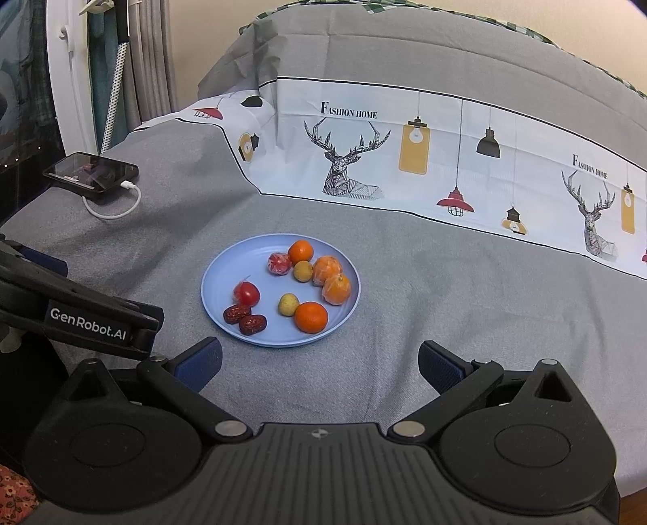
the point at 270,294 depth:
38 cm
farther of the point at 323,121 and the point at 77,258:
the point at 323,121
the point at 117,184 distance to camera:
29 cm
